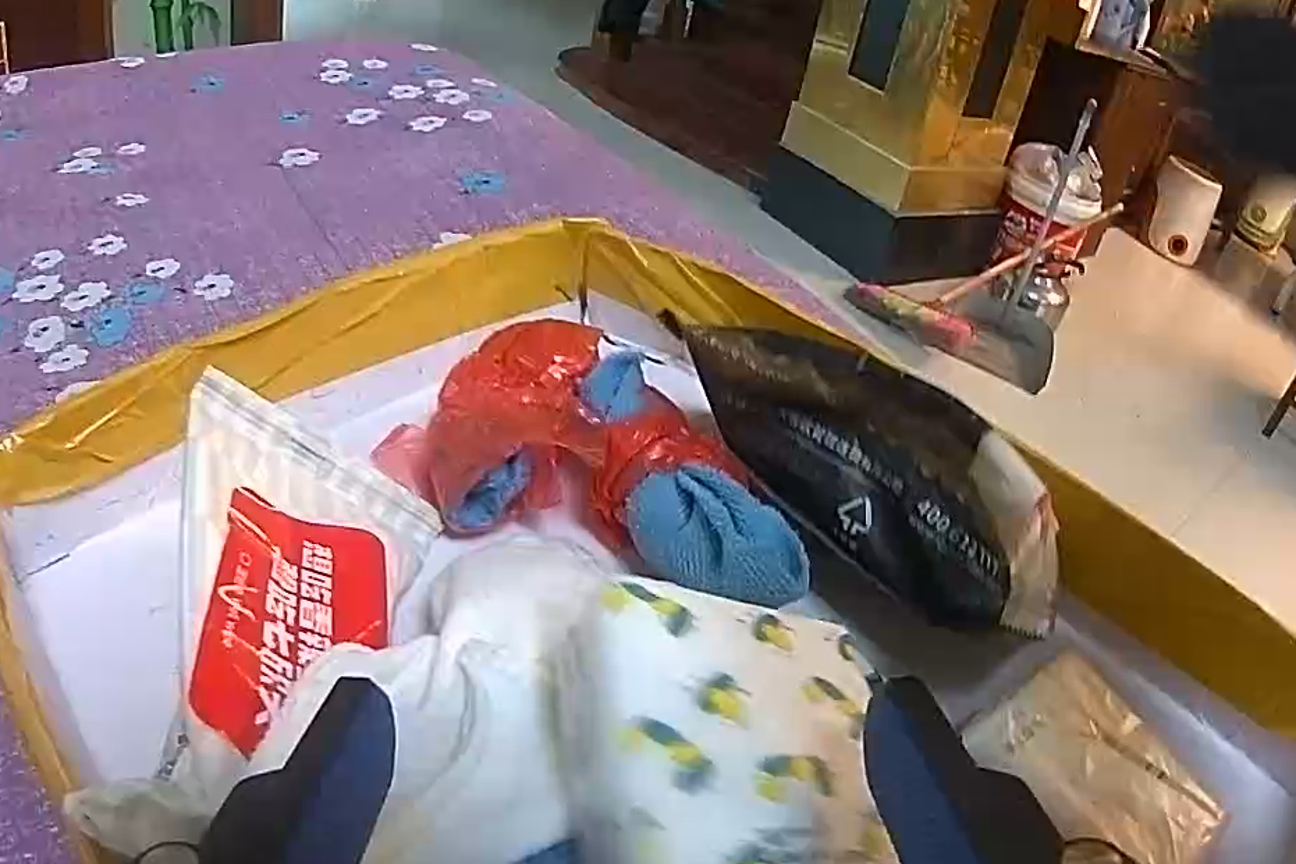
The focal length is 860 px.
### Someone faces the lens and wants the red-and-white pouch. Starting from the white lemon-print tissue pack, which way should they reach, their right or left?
Right.

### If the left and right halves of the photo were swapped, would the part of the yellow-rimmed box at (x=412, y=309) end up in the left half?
No.

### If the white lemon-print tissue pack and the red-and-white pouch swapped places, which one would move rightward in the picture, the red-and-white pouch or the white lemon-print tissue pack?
The red-and-white pouch.

